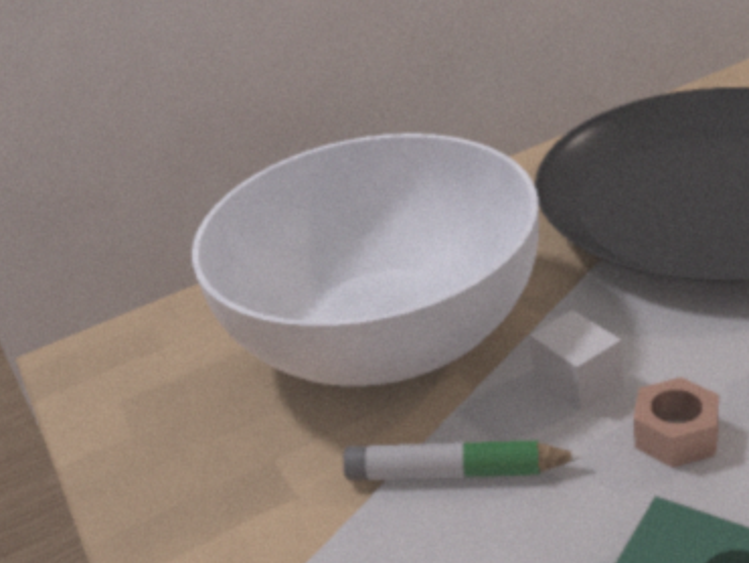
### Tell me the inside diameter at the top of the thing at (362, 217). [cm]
15.7

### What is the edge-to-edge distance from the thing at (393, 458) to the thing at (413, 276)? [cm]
2.8

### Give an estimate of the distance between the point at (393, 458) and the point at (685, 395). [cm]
12.4

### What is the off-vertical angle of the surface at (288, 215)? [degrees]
21

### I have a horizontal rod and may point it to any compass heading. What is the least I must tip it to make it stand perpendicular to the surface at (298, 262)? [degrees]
44

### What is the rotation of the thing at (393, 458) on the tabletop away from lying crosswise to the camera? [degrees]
7

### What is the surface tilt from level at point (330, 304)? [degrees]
0

